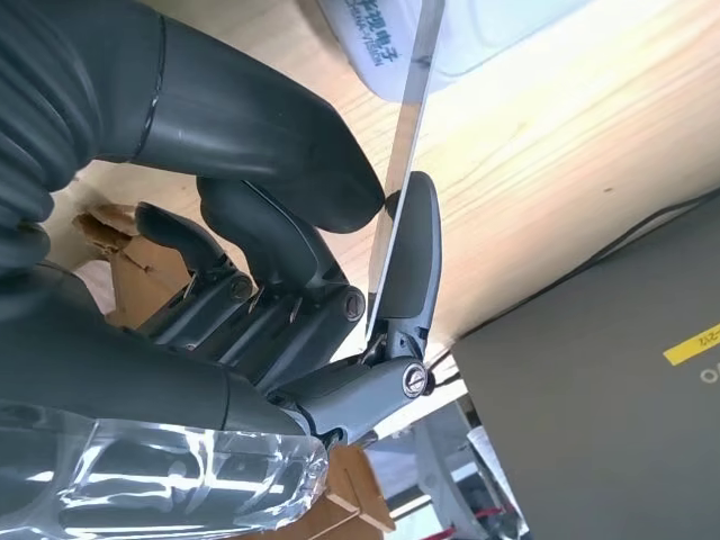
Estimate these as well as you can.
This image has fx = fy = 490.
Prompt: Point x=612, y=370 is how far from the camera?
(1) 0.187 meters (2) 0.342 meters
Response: 2

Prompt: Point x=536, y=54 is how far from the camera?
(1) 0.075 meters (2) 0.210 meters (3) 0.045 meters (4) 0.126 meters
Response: 2

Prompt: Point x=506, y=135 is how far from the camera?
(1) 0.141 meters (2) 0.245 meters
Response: 2

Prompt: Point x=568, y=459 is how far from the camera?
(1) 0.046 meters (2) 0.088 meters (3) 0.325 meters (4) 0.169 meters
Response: 3

